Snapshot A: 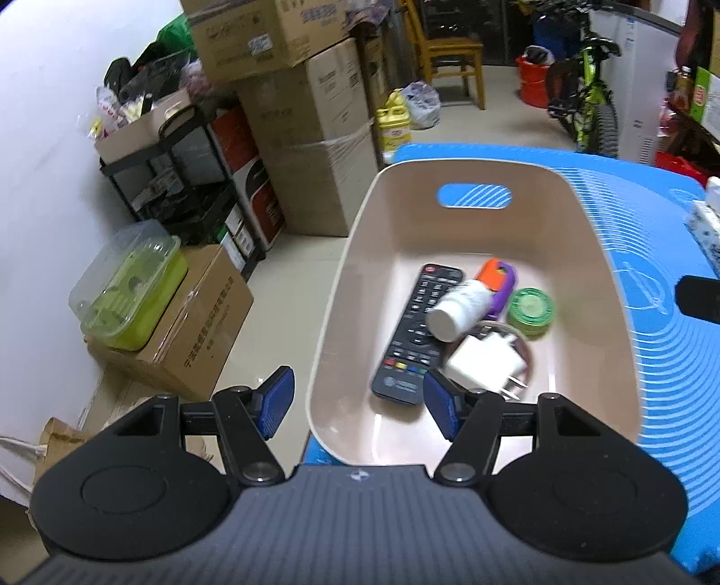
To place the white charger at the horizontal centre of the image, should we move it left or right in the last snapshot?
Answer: left
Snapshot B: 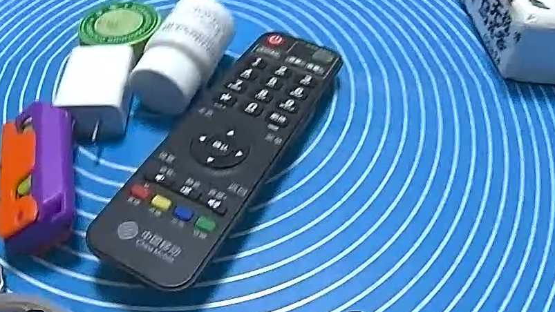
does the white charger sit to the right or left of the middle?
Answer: left
